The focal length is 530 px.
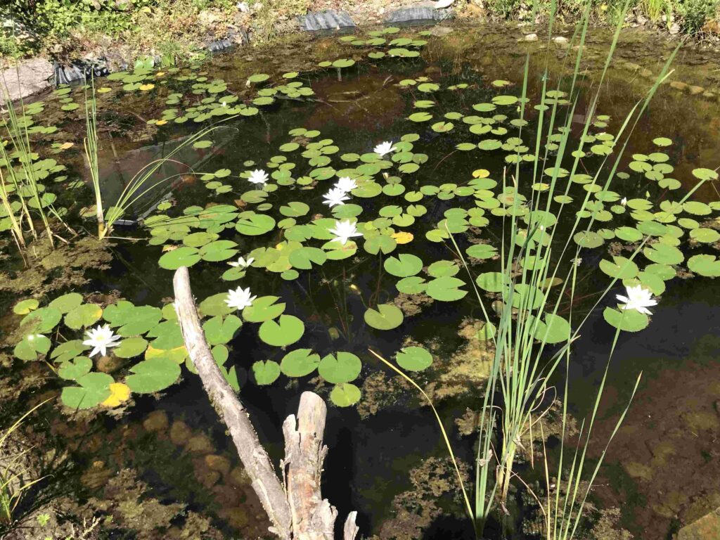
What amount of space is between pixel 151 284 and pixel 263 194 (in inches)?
32.9

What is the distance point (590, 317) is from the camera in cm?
216

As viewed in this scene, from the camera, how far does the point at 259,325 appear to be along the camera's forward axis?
2221 mm

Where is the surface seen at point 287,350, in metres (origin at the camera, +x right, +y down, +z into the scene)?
(-0.29, 0.32, 2.09)

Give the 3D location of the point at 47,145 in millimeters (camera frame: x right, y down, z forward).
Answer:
(-2233, -886, 3760)

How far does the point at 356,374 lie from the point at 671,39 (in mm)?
5124

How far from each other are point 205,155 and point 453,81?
217cm

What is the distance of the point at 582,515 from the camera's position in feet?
5.01

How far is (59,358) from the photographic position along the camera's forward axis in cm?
206

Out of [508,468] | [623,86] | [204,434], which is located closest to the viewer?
[508,468]

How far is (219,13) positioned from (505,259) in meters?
4.93

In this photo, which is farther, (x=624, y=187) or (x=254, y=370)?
(x=624, y=187)

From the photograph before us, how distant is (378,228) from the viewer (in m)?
2.63

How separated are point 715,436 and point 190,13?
6024 millimetres

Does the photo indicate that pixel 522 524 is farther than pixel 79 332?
No

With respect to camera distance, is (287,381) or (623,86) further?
(623,86)

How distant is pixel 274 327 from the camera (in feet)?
6.90

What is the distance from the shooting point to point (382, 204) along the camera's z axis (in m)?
2.90

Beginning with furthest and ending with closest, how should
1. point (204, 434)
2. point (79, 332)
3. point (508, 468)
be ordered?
point (79, 332) > point (204, 434) > point (508, 468)

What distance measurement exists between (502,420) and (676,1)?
5.34 m

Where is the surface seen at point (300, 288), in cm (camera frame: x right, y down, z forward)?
(-27, 9, 240)

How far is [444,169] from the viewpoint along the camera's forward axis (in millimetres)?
3199

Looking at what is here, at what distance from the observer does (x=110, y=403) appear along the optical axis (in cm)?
190
